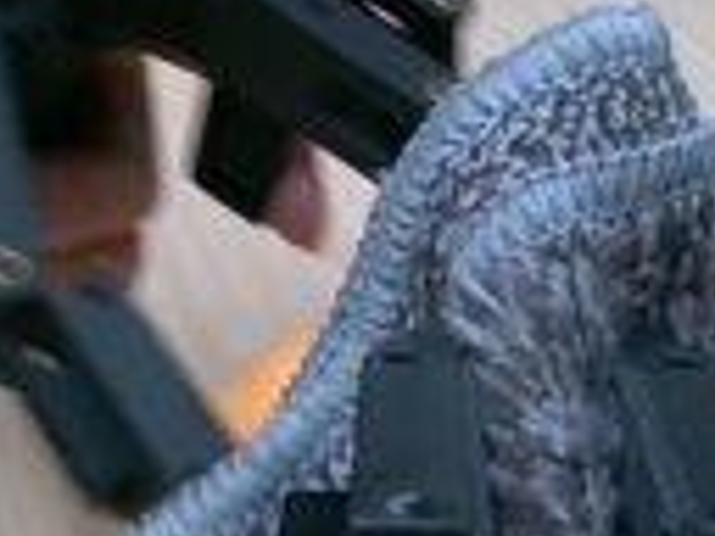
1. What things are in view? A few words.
grey fabric with pale blue edging, black gripper parts, fingers, something orange, pale wood-like surface
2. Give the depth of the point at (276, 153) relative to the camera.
241mm
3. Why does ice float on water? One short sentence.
Ice is less dense than liquid water.
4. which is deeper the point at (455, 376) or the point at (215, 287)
the point at (215, 287)
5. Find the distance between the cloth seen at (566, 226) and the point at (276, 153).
159mm
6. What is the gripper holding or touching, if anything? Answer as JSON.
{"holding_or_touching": "grey fuzzy fabric with a pale blue stitched edge"}
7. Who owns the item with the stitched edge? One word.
Unknown
